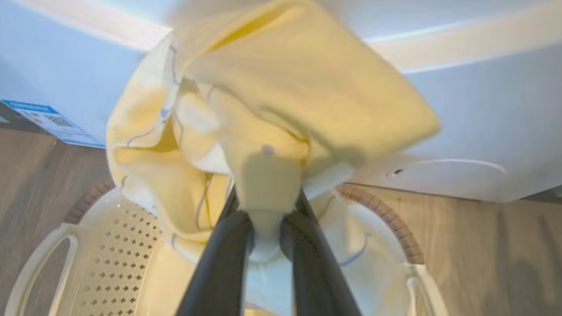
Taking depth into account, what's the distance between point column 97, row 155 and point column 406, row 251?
43.1cm.
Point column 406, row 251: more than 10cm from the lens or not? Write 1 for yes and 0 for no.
1
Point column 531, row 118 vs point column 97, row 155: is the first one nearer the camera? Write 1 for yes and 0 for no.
1
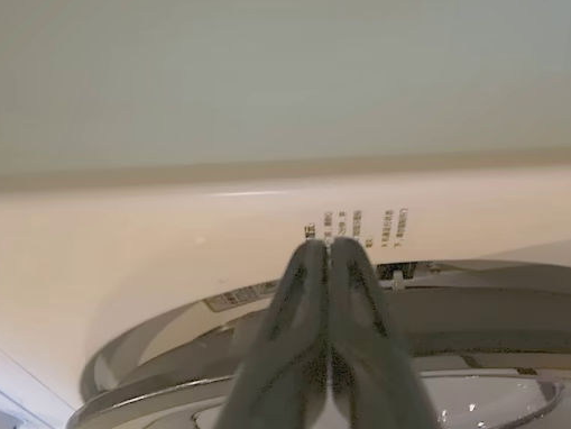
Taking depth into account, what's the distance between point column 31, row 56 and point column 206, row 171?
6.6cm.
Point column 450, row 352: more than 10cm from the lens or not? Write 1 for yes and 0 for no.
1
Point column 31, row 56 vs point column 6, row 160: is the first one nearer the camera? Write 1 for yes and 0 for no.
1
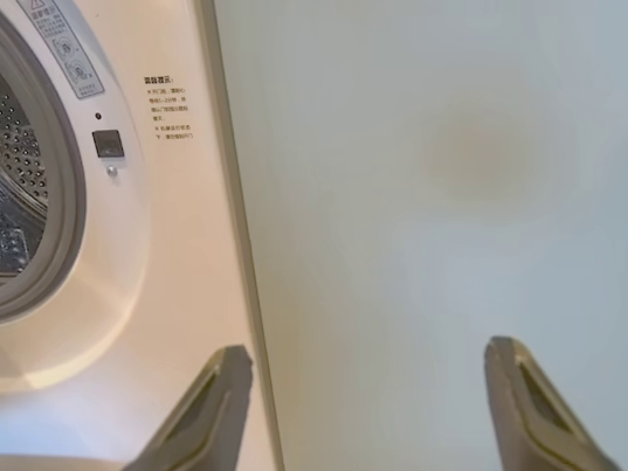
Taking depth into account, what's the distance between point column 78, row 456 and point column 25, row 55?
41.5cm.
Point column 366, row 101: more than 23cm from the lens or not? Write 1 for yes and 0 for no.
1
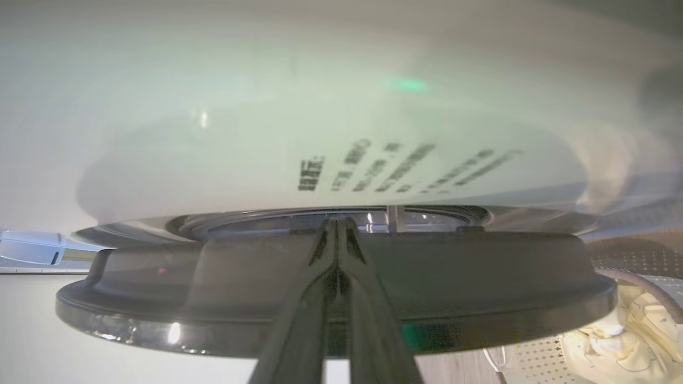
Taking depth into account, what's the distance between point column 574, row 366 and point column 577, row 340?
4.6cm.
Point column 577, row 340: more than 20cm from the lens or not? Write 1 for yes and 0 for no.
1
